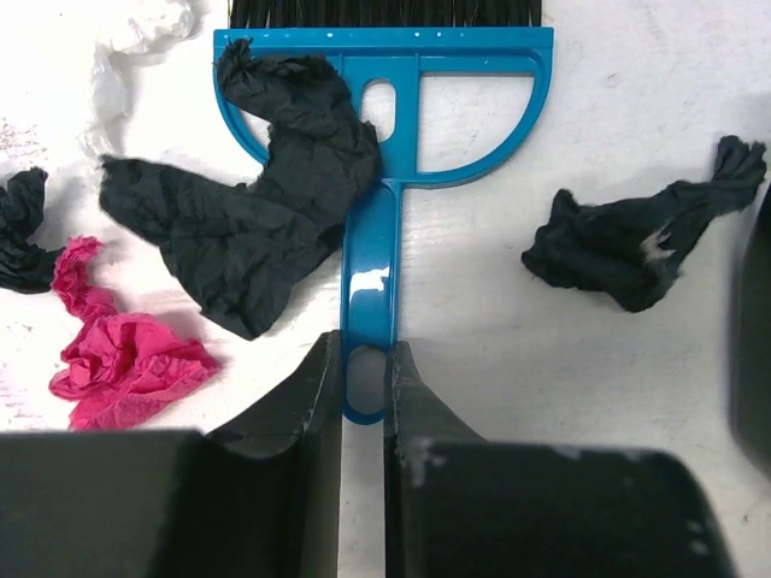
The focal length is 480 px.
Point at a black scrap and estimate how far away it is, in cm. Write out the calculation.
Pixel: (622, 249)
Edges: (533, 272), (752, 201)
Size in pixels = sqrt((752 - 533)^2 + (272 - 201)^2) = 230 px
Real size: about 6.5 cm
Distance = focal length * real size / size in pixels = 480 * 6.5 / 230 = 13.6 cm
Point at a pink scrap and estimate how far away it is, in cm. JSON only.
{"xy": [133, 366], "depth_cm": 15.3}
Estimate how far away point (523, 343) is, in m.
0.15
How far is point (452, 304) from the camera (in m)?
0.15
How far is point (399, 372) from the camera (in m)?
0.11
